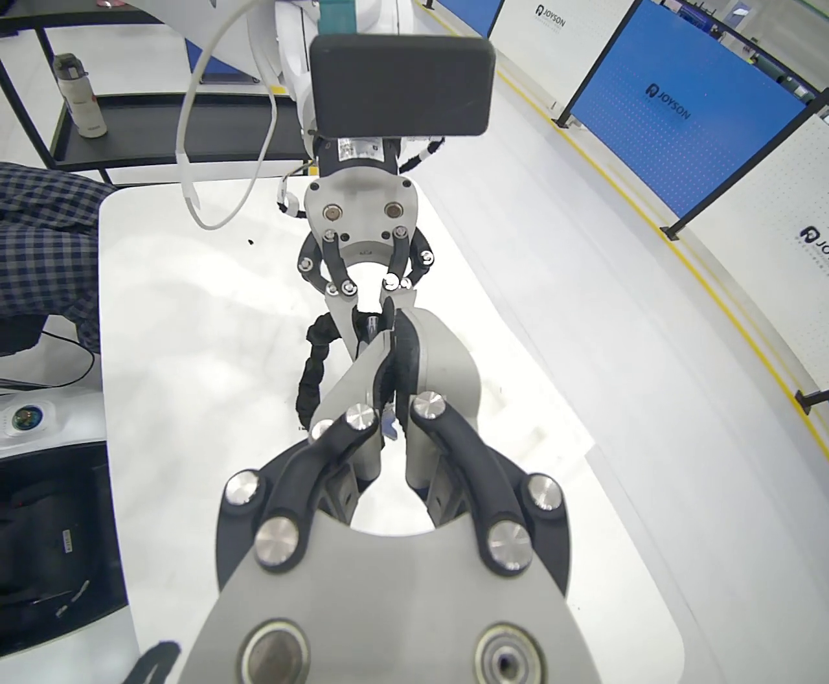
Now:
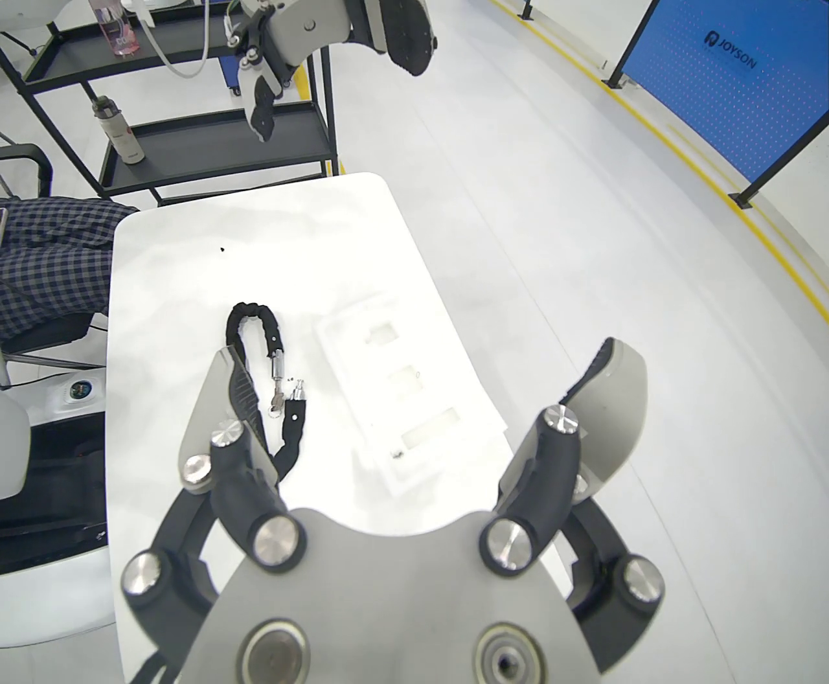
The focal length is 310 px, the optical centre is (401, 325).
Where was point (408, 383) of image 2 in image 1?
[487, 397]
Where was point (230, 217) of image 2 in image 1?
[253, 205]
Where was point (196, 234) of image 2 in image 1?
[212, 222]
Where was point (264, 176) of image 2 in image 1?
[234, 169]
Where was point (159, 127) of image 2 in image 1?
[125, 99]
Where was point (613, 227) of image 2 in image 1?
[572, 250]
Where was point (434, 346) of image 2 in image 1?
[504, 357]
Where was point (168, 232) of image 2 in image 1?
[173, 215]
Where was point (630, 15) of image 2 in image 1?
[580, 62]
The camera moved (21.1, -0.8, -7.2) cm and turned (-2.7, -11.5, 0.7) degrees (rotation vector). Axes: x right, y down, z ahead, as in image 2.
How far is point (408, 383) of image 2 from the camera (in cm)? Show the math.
Same point in image 1: (487, 397)
Lens distortion: small
Corrected for the turn = (487, 397) rotated by (2.7, 11.5, -0.7) degrees = (559, 385)
Parallax in x = 559 − 408 = 151 px
Pixels from centre = 559 − 401 = 158 px
Depth = (focal length × move right − pixels from centre × move ahead) ÷ parallax = (310 × 21.1 − 158 × (-7.2)) ÷ 151 = (6541 − (-1137.6)) ÷ 151 = 7678.6 ÷ 151 = 50.9 cm
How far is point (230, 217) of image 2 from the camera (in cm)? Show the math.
Same point in image 1: (253, 205)
Lens distortion: small
Corrected for the turn = (253, 205) rotated by (2.7, 11.5, -0.7) degrees = (320, 198)
Parallax in x = 320 − 230 = 90 px
Pixels from centre = 320 − 401 = -81 px
Depth = (focal length × move right − pixels from centre × move ahead) ÷ parallax = (310 × 21.1 − (-81) × (-7.2)) ÷ 90 = (6541 − 583.2) ÷ 90 = 5957.8 ÷ 90 = 66.2 cm
